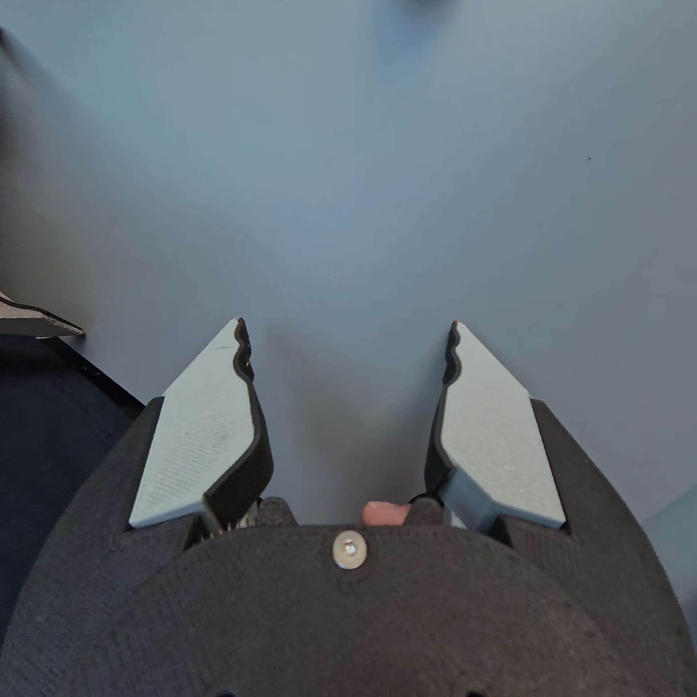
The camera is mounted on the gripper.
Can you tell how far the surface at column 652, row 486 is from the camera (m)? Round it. around 0.15 m
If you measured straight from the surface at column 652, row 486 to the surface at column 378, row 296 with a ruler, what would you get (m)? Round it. around 0.17 m
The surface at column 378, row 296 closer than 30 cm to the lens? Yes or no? yes
